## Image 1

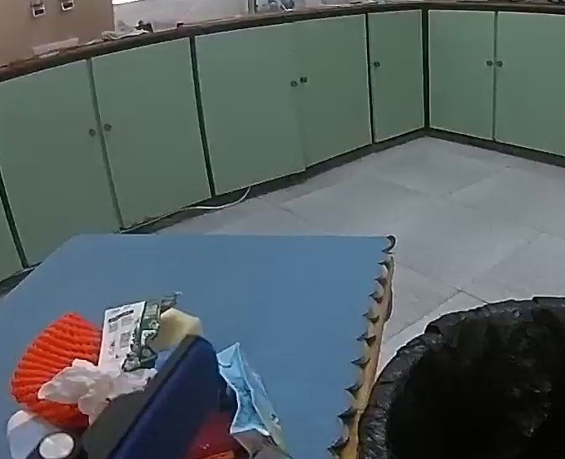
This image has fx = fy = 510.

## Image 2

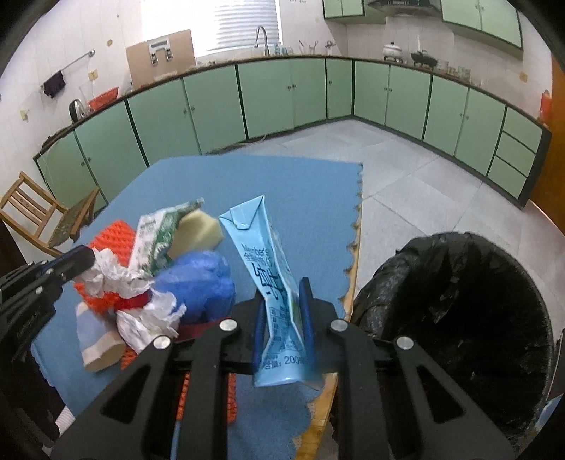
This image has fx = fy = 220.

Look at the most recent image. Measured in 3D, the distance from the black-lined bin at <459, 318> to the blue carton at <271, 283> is 0.348 meters.
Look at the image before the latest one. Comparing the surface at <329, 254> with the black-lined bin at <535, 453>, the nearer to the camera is the black-lined bin at <535, 453>.
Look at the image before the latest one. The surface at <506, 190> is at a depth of 1.931 meters.
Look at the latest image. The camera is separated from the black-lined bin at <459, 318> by 0.248 meters.
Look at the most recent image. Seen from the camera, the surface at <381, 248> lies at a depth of 0.872 meters.
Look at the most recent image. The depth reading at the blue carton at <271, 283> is 0.107 meters.
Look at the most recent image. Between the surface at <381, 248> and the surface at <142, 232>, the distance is 0.887 meters.
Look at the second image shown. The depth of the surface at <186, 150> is 1.459 meters.
